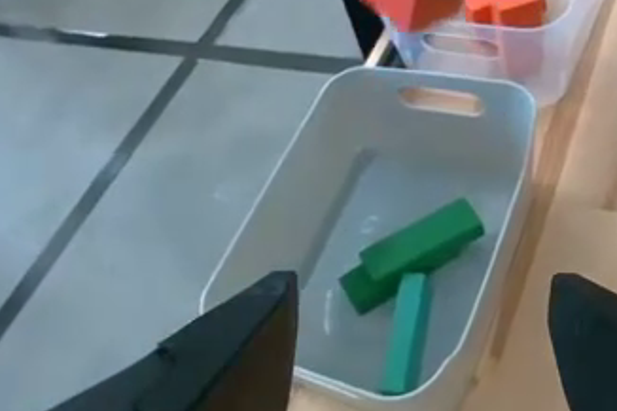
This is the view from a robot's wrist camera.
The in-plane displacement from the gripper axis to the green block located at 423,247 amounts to 1 inch to the right and 4 inches down.
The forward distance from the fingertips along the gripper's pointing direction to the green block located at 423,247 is 9 inches.
